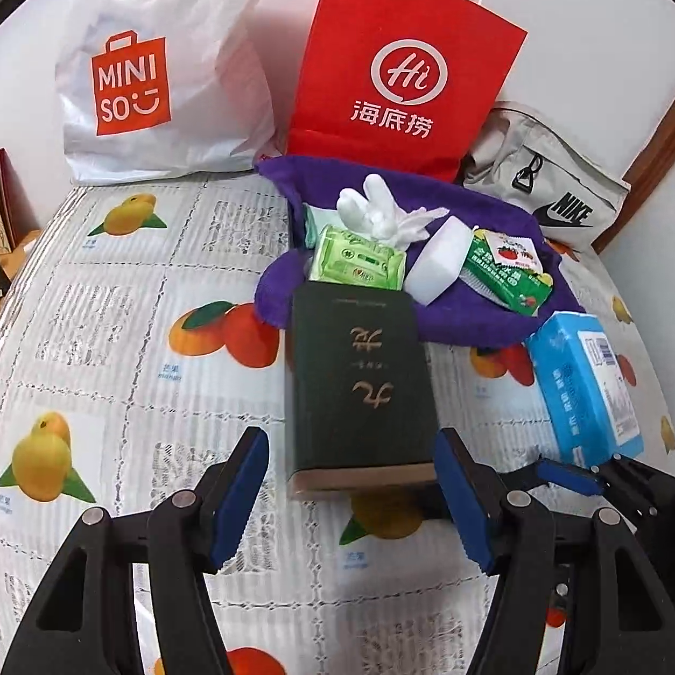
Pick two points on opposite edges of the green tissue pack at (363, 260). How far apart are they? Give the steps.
Real span ≈ 7.2 cm
Edges: (315, 252), (405, 268)
Span in the image = √((405 - 315)² + (268 - 252)²) = 91 px
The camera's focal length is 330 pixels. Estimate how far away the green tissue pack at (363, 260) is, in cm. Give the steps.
Depth = focal length · real span / span in the image = 330 · 7.2 / 91 = 26.1 cm
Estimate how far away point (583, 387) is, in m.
0.23
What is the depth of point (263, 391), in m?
0.22
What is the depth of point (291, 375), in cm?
17.4
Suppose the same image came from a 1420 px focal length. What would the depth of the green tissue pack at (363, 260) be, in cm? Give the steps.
Depth = focal length · real span / span in the image = 1420 · 7.2 / 91 = 112.4 cm
